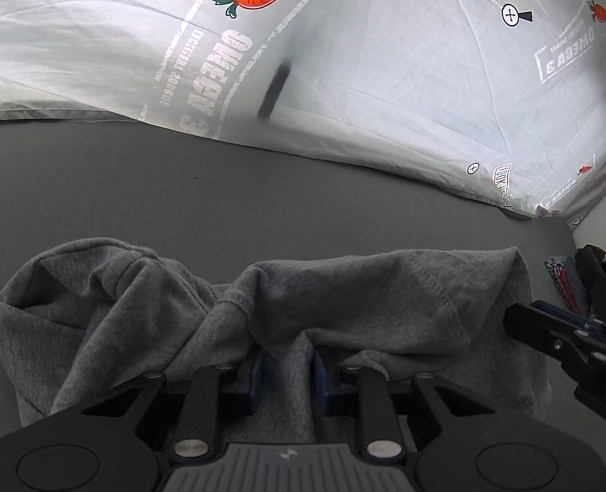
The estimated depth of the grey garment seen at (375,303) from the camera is 136 millimeters.
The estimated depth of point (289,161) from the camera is 331 millimeters.
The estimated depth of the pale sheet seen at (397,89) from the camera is 326 millimeters.
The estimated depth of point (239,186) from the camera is 268 millimeters.
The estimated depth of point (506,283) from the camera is 140 millimeters.
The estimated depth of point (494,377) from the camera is 129 millimeters.
